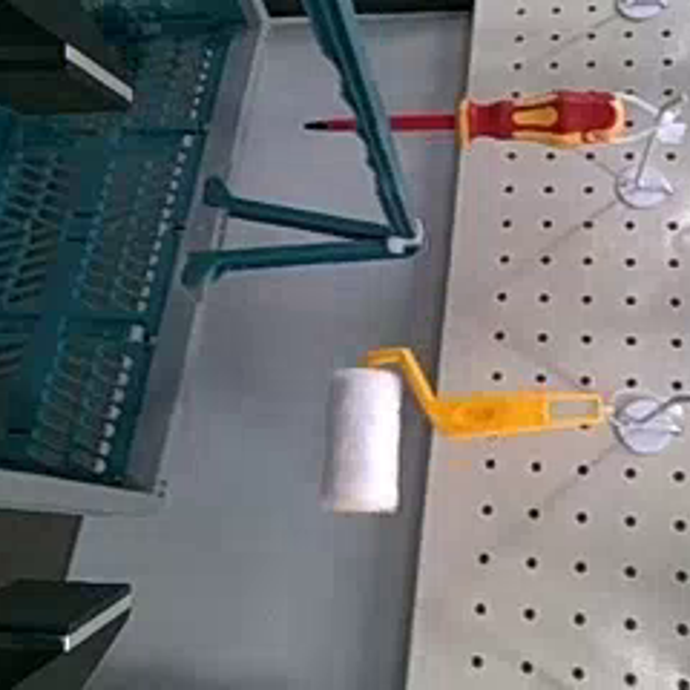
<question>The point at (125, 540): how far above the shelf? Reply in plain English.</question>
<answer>It's 0.0 cm up.</answer>
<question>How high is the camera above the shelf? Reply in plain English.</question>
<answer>It's 42.7 cm up.</answer>
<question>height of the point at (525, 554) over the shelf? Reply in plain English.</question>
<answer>It's 2.7 cm up.</answer>
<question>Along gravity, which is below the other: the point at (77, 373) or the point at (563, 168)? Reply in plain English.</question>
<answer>It's the point at (563, 168).</answer>
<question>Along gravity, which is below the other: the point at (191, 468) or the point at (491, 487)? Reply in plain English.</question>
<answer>It's the point at (191, 468).</answer>
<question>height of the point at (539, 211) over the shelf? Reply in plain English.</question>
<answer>Its height is 2.9 cm.</answer>
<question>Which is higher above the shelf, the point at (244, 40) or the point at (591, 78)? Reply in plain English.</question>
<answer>The point at (244, 40) is higher.</answer>
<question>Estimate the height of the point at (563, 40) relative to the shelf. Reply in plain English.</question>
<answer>It's 2.9 cm up.</answer>
